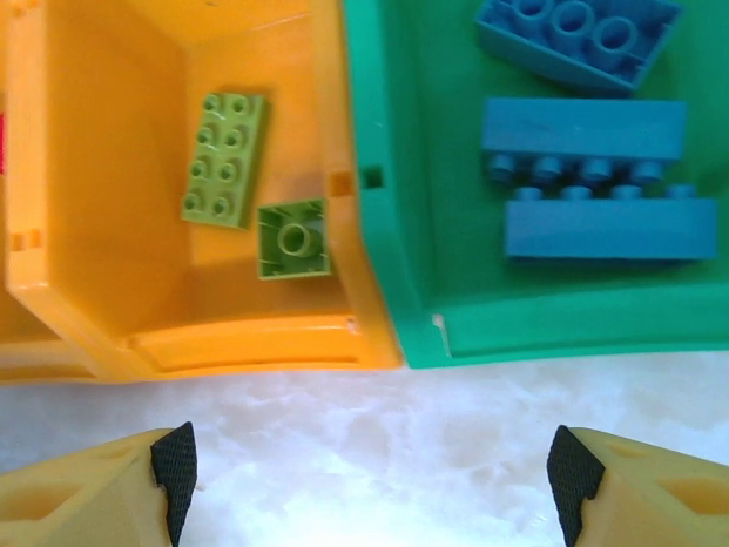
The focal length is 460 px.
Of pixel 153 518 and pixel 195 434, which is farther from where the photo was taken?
pixel 195 434

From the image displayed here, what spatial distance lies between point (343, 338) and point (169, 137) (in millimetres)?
147

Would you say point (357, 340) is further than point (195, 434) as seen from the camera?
No

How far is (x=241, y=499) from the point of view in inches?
8.53

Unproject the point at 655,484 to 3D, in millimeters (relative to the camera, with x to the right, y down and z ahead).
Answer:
(43, 31, 66)

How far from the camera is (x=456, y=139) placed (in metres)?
0.199

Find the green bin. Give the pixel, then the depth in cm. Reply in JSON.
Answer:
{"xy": [391, 202], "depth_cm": 12.6}

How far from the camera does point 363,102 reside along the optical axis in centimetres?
13.0

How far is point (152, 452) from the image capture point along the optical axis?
7.9cm

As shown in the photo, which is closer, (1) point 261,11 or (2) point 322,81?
(2) point 322,81

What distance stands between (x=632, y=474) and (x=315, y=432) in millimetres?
159

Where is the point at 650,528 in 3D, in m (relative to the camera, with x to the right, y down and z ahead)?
(0.039, 0.035, 0.062)

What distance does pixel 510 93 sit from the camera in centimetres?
19.4

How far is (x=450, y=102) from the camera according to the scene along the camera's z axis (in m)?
0.201

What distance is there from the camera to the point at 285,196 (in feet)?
0.722

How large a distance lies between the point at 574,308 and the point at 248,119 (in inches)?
6.60

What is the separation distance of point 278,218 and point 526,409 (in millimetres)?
130

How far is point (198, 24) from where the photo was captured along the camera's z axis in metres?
0.224
